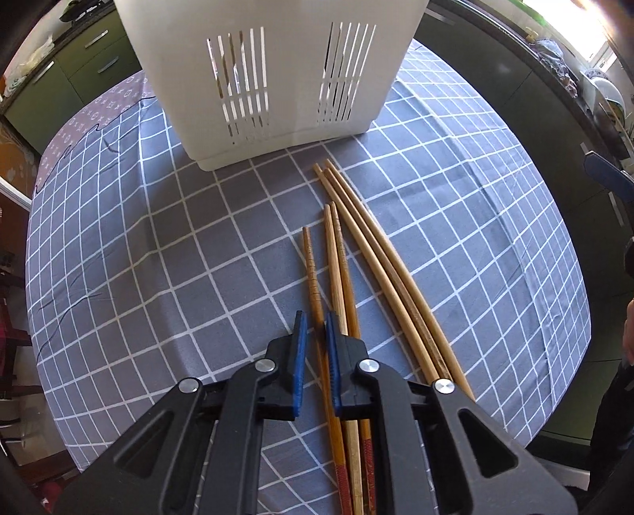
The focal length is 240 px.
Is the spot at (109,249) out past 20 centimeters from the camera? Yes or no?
No
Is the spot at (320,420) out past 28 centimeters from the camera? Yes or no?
No
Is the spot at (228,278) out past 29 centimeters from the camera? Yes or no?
No
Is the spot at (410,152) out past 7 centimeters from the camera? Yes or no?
Yes
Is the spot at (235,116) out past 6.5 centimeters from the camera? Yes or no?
Yes
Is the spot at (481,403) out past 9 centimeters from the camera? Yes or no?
Yes
